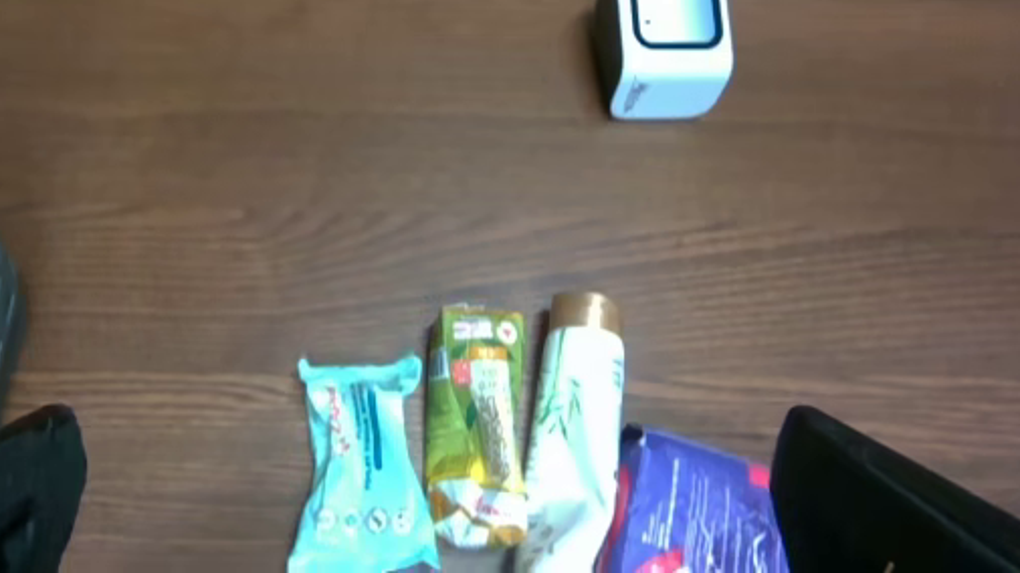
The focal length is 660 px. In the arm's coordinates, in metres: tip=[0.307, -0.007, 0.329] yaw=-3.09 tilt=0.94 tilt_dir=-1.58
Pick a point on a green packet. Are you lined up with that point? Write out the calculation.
Green packet: pixel (473, 422)
Going straight down, the gripper lands at: (364, 526)
Offset right in the image ≈ 0.061 m
Offset up in the image ≈ 0.055 m
Image right, in the arm's axes = (cos(yaw), sin(yaw)) = (cos(-3.09), sin(-3.09)) = (-0.999, -0.052)
Image up, in the arm's axes = (-sin(yaw), cos(yaw)) = (0.052, -0.999)
Move = offset right × image right + offset up × image up = 0.061 × (-0.999, -0.052) + 0.055 × (0.052, -0.999) = (-0.058, -0.058) m
Target = tip + move = (0.307, -0.007) + (-0.058, -0.058) = (0.249, -0.065) m
Length of the move = √((-0.058)² + (-0.058)²) = 0.082 m
Lined up (within 0.02 m)? 0.082 ≥ 0.02, so no
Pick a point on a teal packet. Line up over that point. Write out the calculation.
Teal packet: pixel (364, 491)
Going straight down, the gripper lands at: (364, 526)
Offset right in the image ≈ 0.000 m
Offset up in the image ≈ 0.018 m
Image right, in the arm's axes = (cos(yaw), sin(yaw)) = (cos(-3.09), sin(-3.09)) = (-0.999, -0.052)
Image up, in the arm's axes = (-sin(yaw), cos(yaw)) = (0.052, -0.999)
Move = offset right × image right + offset up × image up = 0.000 × (-0.999, -0.052) + 0.018 × (0.052, -0.999) = (0.001, -0.018) m
Target = tip + move = (0.307, -0.007) + (0.001, -0.018) = (0.308, -0.025) m
Length of the move = √(0.001² + (-0.018)²) = 0.018 m
Lined up before the move (within 0.02 m)? 0.018 < 0.02, so yes
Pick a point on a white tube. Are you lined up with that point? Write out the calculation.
White tube: pixel (570, 422)
Going straight down, the gripper lands at: (364, 526)
Offset right in the image ≈ 0.119 m
Offset up in the image ≈ 0.056 m
Image right, in the arm's axes = (cos(yaw), sin(yaw)) = (cos(-3.09), sin(-3.09)) = (-0.999, -0.052)
Image up, in the arm's axes = (-sin(yaw), cos(yaw)) = (0.052, -0.999)
Move = offset right × image right + offset up × image up = 0.119 × (-0.999, -0.052) + 0.056 × (0.052, -0.999) = (-0.116, -0.062) m
Target = tip + move = (0.307, -0.007) + (-0.116, -0.062) = (0.191, -0.069) m
Length of the move = √((-0.116)² + (-0.062)²) = 0.132 m
Lined up (within 0.02 m)? 0.132 ≥ 0.02, so no
